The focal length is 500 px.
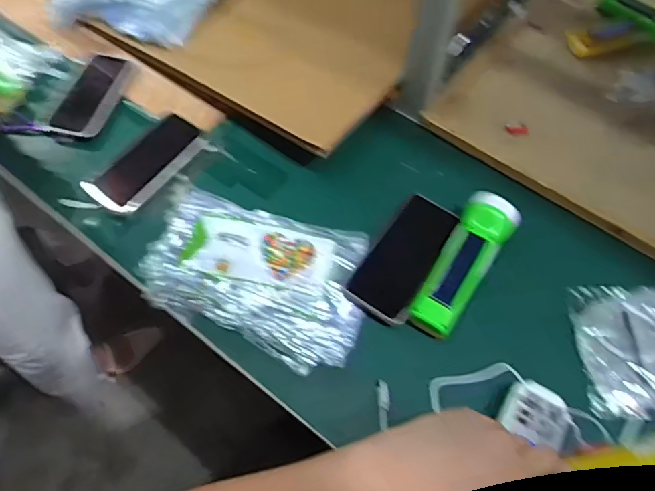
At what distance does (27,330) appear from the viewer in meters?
0.778

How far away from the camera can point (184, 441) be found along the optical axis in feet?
3.814

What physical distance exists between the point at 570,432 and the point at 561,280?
171 millimetres

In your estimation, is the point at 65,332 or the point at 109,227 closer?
the point at 109,227

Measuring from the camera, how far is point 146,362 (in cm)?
118.1

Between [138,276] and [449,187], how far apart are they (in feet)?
1.253

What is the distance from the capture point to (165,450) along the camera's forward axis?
3.855 feet

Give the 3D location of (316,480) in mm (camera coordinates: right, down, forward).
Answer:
(-8, 168, 360)

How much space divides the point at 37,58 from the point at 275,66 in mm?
318

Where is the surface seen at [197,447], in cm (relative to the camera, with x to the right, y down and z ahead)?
(-29.6, 45.9, 114.3)

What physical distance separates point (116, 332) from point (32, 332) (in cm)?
48.7

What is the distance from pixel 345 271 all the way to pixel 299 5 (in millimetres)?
377

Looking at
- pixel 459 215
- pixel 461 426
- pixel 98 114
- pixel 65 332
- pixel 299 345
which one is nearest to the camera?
pixel 461 426

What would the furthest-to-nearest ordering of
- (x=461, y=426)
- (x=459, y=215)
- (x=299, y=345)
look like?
1. (x=459, y=215)
2. (x=299, y=345)
3. (x=461, y=426)

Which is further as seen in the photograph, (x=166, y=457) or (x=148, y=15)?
(x=166, y=457)

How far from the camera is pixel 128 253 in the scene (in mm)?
581

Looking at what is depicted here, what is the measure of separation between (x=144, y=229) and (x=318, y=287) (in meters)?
0.222

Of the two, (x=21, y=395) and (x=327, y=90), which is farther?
(x=21, y=395)

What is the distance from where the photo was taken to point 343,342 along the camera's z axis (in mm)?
533

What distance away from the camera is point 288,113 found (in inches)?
28.36

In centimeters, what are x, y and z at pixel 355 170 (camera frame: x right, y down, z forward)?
(3.7, -9.9, 66.2)

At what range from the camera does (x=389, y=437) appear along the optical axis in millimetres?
378

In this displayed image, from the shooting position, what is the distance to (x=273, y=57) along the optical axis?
70.6cm
